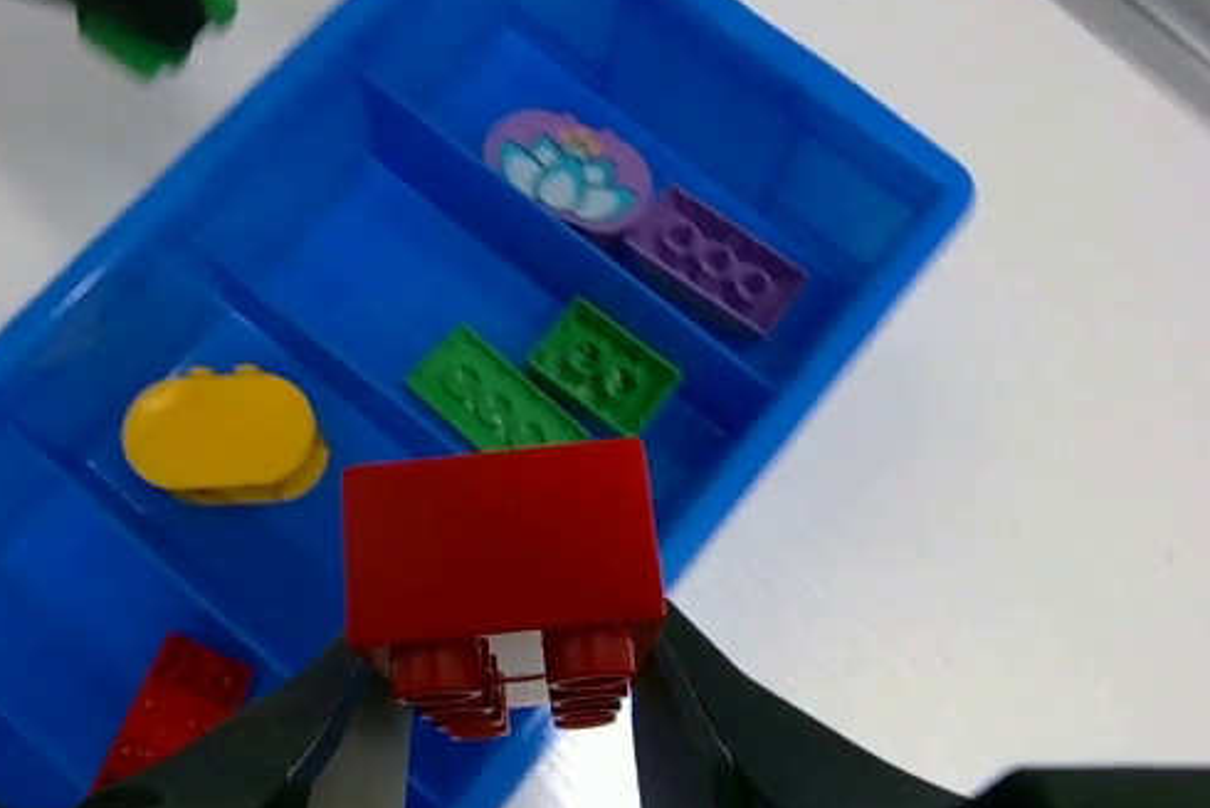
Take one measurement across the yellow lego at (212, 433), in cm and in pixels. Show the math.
Actual span: about 6.6 cm
Endpoints: (122, 433), (319, 433)
Apparent span = 319 - 122 = 197 px
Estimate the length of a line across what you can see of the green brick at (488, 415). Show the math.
Actual span: about 3.0 cm
Endpoints: (469, 438), (523, 377)
Apparent span = sqrt((523 - 469)^2 + (438 - 377)^2) = 81 px
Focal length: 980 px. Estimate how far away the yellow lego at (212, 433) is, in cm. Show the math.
Distance = focal length * actual span / apparent span = 980 * 6.6 / 197 = 32.8 cm
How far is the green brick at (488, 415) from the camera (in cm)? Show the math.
Distance = focal length * actual span / apparent span = 980 * 3.0 / 81 = 36.3 cm
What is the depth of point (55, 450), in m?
0.33
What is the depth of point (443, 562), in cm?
10.0
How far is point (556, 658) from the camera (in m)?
0.10
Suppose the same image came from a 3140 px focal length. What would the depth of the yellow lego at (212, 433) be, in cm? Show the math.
Distance = focal length * actual span / apparent span = 3140 * 6.6 / 197 = 105.2 cm
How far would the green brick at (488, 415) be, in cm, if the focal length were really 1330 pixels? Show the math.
Distance = focal length * actual span / apparent span = 1330 * 3.0 / 81 = 49.3 cm
